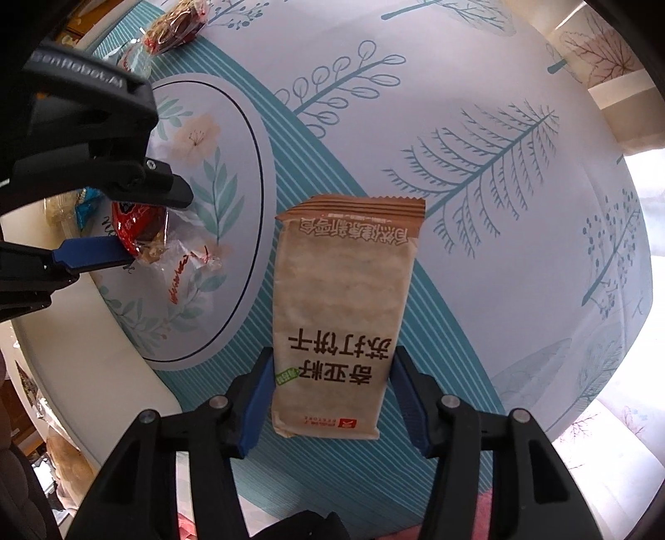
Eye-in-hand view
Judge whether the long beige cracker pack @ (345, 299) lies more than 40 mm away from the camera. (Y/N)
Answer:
Y
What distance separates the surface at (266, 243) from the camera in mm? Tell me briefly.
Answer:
Estimated at 118 mm.
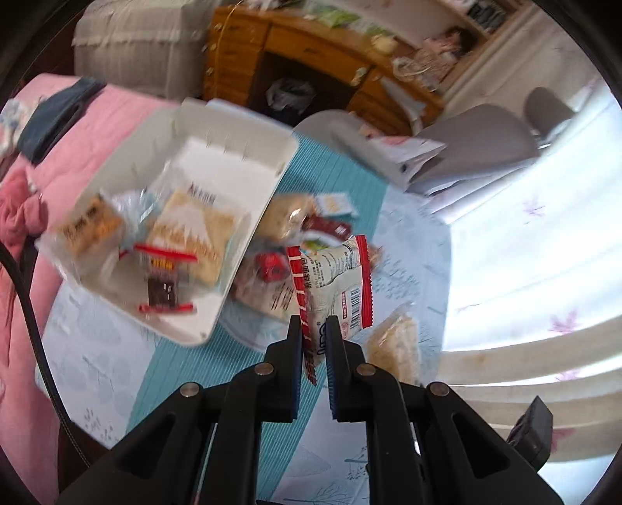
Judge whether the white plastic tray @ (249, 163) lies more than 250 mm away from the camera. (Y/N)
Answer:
Y
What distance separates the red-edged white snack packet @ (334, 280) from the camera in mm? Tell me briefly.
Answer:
Estimated at 124 mm.
